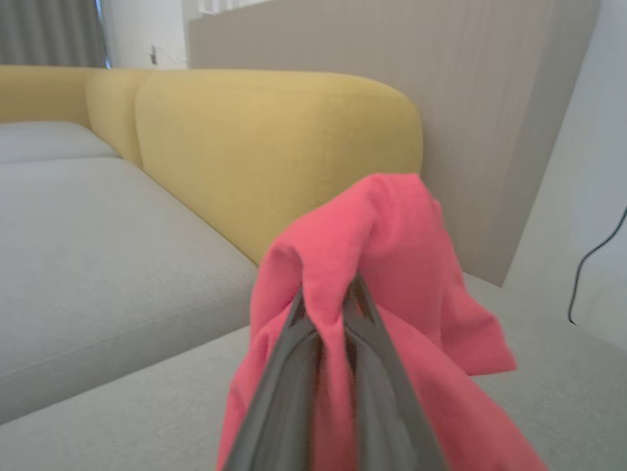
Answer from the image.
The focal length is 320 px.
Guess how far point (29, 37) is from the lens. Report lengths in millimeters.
about 2495 millimeters
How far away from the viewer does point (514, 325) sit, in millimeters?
about 433 millimeters
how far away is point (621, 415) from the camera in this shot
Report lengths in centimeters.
about 30.2 centimeters
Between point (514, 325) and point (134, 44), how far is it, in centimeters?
about 258.4 centimeters
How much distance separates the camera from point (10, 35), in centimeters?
about 242.4 centimeters
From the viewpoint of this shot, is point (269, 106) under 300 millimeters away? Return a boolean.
false
